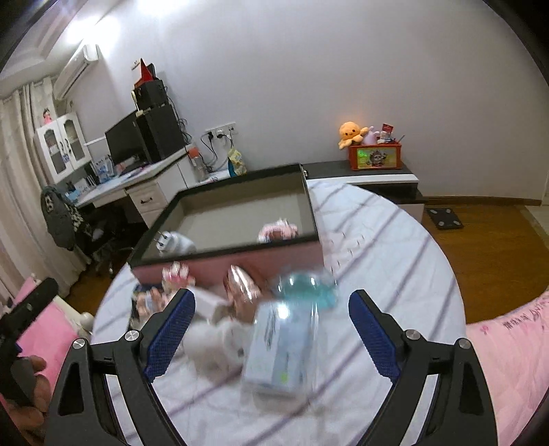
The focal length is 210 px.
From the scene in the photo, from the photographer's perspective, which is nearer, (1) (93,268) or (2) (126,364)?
(2) (126,364)

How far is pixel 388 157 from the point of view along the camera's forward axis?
1062mm

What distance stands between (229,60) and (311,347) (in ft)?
5.075

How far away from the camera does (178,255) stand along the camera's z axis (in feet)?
0.810

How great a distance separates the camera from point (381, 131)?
1.082 metres

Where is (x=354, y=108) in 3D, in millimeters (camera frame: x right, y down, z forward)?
(539, -813, 1103)

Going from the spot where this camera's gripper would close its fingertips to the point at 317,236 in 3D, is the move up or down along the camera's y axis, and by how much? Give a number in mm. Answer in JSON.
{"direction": "up", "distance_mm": 35}

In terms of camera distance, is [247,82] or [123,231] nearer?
[247,82]

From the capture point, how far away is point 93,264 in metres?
1.847

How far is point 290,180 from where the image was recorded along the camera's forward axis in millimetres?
418

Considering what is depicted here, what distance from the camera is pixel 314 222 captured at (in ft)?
0.777

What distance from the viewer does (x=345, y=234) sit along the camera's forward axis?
29.1 centimetres

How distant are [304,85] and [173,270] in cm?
133.5

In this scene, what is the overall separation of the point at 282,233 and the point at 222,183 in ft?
0.719

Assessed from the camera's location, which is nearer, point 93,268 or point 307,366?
point 307,366

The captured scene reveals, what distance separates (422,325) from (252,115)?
1.452m

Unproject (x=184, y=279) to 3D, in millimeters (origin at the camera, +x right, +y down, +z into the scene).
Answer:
(-104, 53, 239)

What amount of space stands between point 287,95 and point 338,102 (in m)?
0.334

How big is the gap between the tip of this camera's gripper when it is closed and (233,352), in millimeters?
77

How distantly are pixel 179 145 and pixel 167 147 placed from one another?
0.122 m

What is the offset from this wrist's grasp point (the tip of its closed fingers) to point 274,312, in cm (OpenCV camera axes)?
(0.2, 3.4, 5.9)

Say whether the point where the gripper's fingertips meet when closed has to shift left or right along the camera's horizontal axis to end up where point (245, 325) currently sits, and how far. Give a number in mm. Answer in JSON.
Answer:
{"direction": "left", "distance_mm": 29}

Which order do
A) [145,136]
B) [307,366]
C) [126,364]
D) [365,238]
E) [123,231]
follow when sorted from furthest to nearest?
[123,231]
[145,136]
[365,238]
[307,366]
[126,364]

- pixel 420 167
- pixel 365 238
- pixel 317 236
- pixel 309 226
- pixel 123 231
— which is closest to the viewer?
pixel 317 236

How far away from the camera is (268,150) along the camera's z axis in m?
1.408

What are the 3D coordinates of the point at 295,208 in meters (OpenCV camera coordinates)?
(0.045, -0.049, 0.373)

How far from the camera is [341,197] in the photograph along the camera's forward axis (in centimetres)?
36.9
